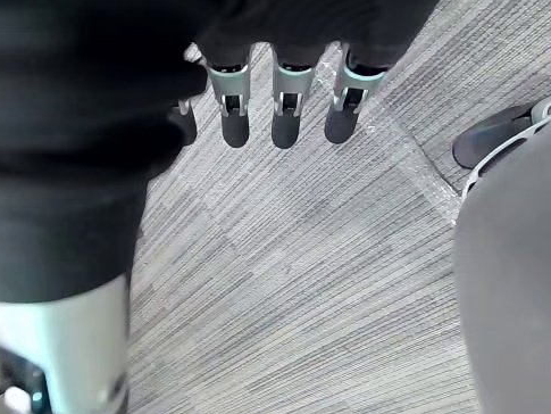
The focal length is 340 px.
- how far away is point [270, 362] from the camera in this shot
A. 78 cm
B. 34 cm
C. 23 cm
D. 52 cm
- A
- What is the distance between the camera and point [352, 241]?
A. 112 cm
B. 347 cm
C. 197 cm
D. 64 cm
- D
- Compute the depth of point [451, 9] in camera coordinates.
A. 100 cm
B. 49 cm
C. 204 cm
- B
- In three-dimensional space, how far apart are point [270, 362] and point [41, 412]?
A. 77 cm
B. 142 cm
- A
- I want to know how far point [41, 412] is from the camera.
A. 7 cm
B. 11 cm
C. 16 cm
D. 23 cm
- A
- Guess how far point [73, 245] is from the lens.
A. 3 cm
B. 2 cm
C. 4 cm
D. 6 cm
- D
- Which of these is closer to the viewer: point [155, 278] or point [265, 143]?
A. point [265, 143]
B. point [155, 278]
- A
